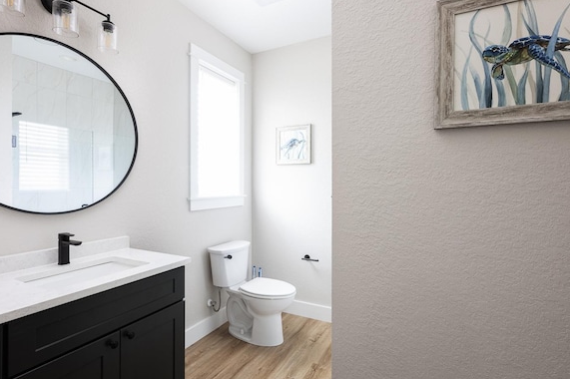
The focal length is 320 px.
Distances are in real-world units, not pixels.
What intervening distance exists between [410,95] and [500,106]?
0.25 metres

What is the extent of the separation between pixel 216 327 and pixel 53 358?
5.62 ft

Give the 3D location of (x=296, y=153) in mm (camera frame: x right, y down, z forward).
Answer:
(117, -352, 3101)

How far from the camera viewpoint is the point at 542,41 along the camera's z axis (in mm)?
838

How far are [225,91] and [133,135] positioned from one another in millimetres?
1170

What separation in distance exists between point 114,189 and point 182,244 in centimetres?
72

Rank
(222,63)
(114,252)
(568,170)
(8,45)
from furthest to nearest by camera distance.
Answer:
1. (222,63)
2. (114,252)
3. (8,45)
4. (568,170)

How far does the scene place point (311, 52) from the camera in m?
3.04

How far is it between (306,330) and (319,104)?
2.04 meters

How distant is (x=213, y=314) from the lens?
110 inches

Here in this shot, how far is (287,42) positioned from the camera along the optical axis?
122 inches

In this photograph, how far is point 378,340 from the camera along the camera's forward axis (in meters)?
1.07

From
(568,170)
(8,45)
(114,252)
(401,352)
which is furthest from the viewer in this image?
(114,252)

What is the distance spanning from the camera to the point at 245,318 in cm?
273

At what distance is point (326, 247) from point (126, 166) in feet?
5.99

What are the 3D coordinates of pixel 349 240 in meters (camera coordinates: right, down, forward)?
(0.22, 0.18, 1.11)

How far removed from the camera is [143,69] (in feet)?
7.12

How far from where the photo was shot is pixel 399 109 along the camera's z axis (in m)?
1.02

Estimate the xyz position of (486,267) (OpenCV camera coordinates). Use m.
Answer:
(0.58, 0.23, 0.92)

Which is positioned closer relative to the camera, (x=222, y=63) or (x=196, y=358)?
(x=196, y=358)

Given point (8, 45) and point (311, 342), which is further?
point (311, 342)

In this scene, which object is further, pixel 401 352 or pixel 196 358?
pixel 196 358

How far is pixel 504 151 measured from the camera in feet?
2.95
